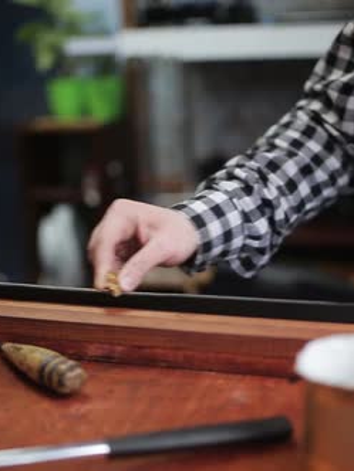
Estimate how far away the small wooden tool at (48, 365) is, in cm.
94.8
